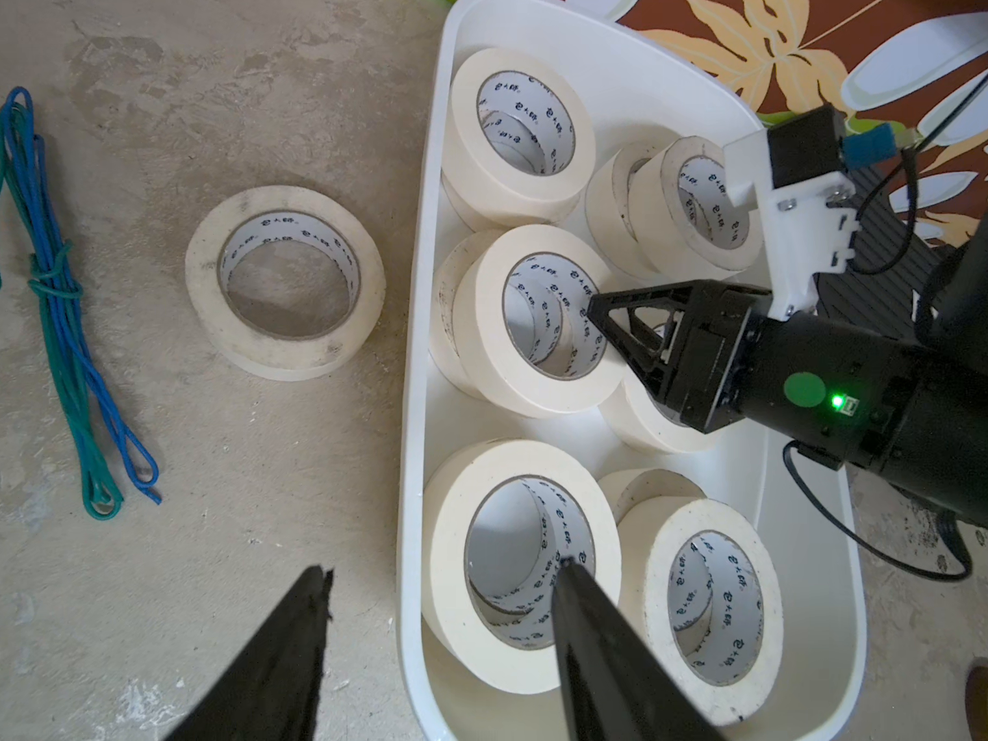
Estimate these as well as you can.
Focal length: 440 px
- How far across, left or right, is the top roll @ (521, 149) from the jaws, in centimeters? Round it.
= 6 to the right
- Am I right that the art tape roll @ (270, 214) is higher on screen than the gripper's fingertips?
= yes
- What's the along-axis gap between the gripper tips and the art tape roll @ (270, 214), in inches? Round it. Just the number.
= 8
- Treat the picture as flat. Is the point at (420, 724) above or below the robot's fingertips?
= below
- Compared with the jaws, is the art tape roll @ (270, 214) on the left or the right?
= left
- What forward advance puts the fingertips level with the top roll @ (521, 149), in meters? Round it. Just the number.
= 0.34
